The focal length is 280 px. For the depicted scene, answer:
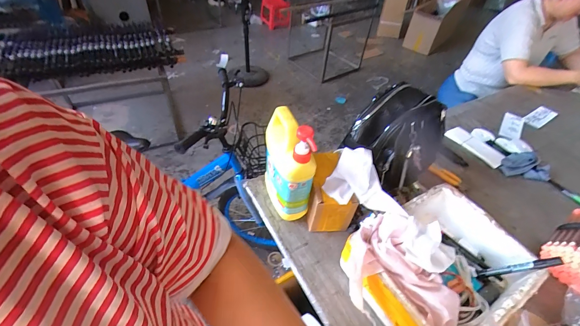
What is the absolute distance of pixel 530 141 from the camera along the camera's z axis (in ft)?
3.05

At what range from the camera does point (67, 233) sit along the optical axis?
0.576 feet

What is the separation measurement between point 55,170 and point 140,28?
74.77 inches

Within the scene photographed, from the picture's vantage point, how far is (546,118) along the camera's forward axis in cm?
102.8

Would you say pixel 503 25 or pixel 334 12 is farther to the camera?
pixel 334 12

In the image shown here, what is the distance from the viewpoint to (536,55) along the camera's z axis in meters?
1.40

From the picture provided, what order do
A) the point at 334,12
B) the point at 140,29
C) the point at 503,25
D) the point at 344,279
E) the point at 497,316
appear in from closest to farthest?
1. the point at 497,316
2. the point at 344,279
3. the point at 503,25
4. the point at 140,29
5. the point at 334,12

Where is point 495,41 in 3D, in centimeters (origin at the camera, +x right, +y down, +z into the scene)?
(96.7, -57.0, 132.8)

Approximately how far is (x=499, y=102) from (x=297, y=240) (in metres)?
1.00

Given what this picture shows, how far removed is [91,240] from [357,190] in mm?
465

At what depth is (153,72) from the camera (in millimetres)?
1569

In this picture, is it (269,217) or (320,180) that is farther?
(269,217)

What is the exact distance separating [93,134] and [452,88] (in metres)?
1.72

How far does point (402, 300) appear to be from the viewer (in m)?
0.43

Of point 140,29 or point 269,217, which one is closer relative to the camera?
point 269,217

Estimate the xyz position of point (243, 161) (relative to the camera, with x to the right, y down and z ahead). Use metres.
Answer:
(-0.170, -0.005, 1.029)

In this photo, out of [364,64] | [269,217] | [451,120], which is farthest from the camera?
[364,64]

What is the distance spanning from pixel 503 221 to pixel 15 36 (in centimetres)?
247.9

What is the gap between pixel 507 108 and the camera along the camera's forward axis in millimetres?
1043

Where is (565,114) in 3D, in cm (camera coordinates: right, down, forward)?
(103.7, -18.4, 106.4)

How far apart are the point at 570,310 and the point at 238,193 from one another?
3.107 feet

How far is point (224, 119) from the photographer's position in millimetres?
954

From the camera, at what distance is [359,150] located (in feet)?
1.90
